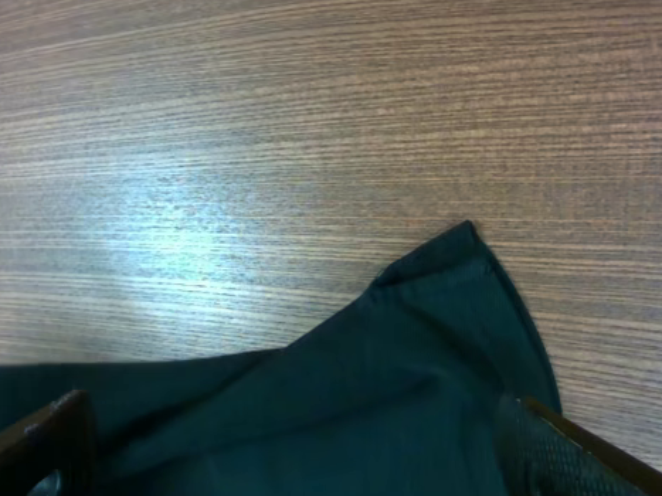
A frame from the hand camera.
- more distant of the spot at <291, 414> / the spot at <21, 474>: The spot at <291, 414>.
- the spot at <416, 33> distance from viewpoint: 8 inches.
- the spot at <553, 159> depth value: 7 inches.
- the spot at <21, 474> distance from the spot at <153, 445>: 7 inches.
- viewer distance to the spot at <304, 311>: 8 inches.
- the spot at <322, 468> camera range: 8 inches.
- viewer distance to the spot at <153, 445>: 9 inches.
